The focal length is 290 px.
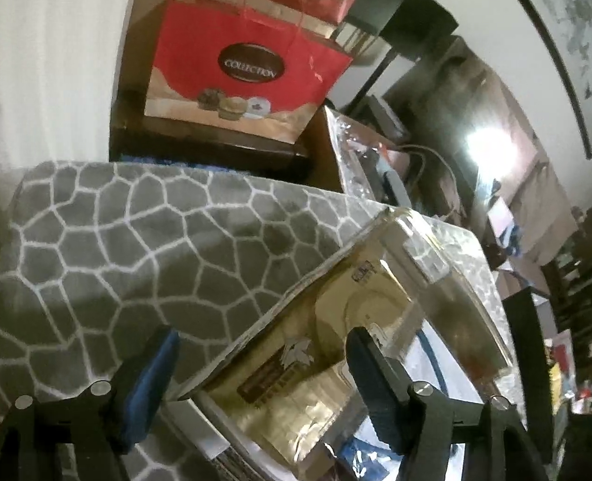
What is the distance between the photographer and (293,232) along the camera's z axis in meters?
0.221

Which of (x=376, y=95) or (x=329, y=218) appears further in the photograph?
(x=376, y=95)

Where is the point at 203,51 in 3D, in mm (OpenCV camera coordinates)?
(-136, -302, 367)

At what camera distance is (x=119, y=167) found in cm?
17.5

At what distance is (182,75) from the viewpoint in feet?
1.304

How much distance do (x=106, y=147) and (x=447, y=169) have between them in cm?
77.7

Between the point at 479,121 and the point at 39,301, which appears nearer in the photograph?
the point at 39,301

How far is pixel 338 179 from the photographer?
21.49 inches

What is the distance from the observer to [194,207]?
0.190 meters

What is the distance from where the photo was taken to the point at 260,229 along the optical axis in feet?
0.682

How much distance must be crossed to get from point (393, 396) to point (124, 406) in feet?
0.249

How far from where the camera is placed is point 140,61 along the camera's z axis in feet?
1.332

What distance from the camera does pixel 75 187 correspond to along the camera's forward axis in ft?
0.495

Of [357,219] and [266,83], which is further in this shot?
[266,83]

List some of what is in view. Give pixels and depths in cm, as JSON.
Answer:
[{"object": "blanket", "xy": [125, 245], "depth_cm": 15.3}]

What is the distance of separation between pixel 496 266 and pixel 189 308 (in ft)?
2.236

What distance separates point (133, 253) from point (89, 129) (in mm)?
249

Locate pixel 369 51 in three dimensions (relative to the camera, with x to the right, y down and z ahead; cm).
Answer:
(27.2, -65.6, 82.8)
